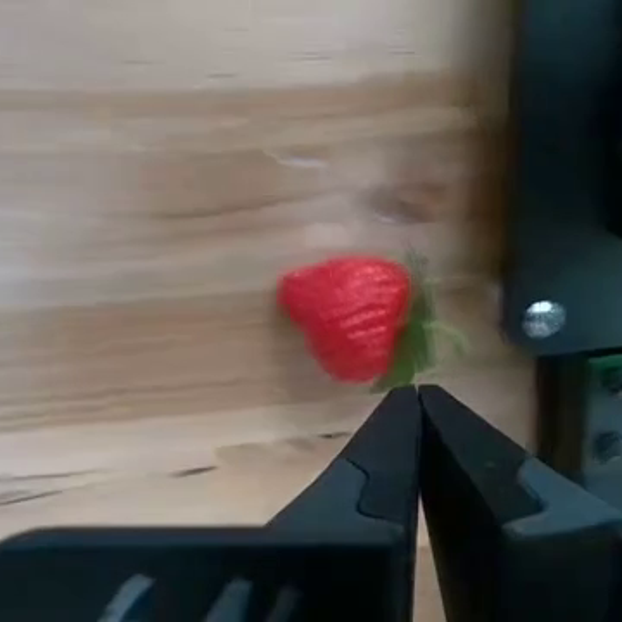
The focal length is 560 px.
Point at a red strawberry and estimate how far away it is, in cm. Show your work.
Position in the image: (346, 294)
Opposite edges: (344, 258), (344, 380)
Apparent size = 380 - 258 = 122 px
Physical size: about 3.1 cm
Depth = focal length * physical size / apparent size = 560 * 3.1 / 122 = 14.2 cm
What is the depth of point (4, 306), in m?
0.137
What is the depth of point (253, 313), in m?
0.155
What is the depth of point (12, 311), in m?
0.138
